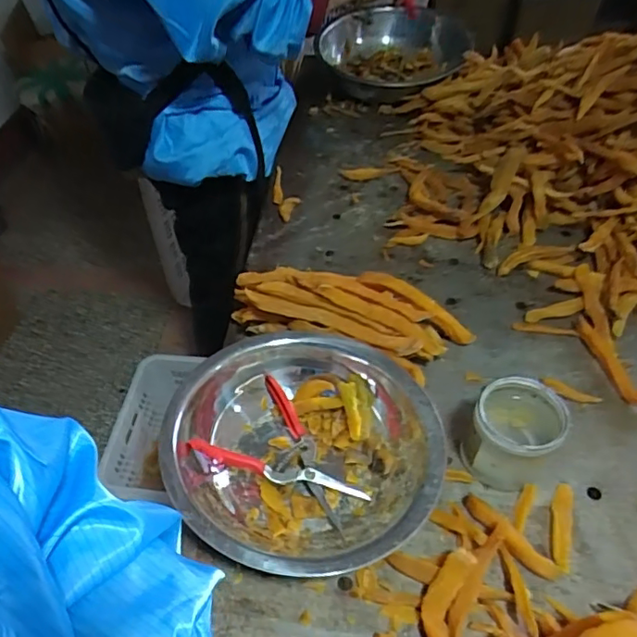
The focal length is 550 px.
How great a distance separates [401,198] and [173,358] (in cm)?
67.3

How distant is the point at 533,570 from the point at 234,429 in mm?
335

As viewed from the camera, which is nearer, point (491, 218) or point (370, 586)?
point (370, 586)

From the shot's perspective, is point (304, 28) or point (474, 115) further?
point (474, 115)

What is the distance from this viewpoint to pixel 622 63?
0.94m

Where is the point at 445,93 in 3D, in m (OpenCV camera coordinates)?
(0.231, -0.412, 1.071)

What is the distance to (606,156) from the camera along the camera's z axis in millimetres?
837

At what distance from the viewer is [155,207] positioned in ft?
5.20

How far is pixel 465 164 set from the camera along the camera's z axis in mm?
966

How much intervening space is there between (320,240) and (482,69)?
50.2 cm

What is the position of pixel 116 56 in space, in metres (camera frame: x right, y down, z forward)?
(-0.278, -0.358, 0.755)

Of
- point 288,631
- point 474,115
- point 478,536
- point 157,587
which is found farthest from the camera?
point 474,115

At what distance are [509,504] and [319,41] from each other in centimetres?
101.1

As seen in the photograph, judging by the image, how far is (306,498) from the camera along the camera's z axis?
22.07 inches

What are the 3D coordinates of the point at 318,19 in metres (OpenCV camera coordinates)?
(-0.004, -0.431, 0.832)

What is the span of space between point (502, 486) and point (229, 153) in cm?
60.2

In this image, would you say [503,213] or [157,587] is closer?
[157,587]

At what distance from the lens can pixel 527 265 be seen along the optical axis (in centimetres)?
81.3

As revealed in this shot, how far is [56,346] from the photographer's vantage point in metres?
1.73

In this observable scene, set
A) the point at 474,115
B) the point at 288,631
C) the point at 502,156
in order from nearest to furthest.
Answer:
the point at 288,631 → the point at 502,156 → the point at 474,115

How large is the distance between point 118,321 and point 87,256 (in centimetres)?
38.8

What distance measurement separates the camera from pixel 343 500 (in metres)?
0.58

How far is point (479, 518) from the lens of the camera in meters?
0.56
